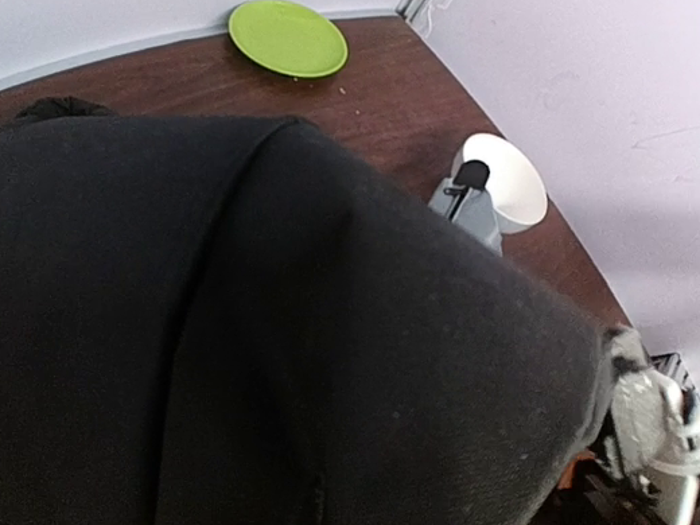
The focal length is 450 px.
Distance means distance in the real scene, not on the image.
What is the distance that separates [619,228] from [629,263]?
57 mm

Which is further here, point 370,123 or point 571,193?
point 571,193

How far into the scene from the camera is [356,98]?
1.722ft

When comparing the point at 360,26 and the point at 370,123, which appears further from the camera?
the point at 360,26

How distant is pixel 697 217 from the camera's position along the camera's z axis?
0.496 metres

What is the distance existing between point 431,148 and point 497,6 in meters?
0.291

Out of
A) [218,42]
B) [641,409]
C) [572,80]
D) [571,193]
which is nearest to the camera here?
[641,409]

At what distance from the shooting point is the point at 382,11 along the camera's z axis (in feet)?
2.181

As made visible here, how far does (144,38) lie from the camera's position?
0.445 metres

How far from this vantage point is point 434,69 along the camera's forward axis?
62.6cm

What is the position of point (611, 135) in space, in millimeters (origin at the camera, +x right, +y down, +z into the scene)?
(372, -179, 553)

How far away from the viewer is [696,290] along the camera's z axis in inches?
20.92

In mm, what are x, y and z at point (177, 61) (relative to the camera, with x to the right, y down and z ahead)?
(-190, -221, 441)

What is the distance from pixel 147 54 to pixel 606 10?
0.582 meters

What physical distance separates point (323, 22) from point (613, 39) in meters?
0.394

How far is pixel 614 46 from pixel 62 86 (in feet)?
2.200

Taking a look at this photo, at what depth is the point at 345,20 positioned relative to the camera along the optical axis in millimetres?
596

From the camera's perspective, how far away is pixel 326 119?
0.488 metres

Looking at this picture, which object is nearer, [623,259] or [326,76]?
[326,76]

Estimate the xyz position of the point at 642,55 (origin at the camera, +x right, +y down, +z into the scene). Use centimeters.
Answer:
(38.7, -27.0, 47.0)

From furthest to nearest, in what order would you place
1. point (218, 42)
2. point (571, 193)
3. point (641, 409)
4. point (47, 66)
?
point (571, 193)
point (218, 42)
point (47, 66)
point (641, 409)

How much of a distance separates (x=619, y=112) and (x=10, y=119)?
73.2 cm

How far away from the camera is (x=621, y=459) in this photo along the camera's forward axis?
0.430 feet
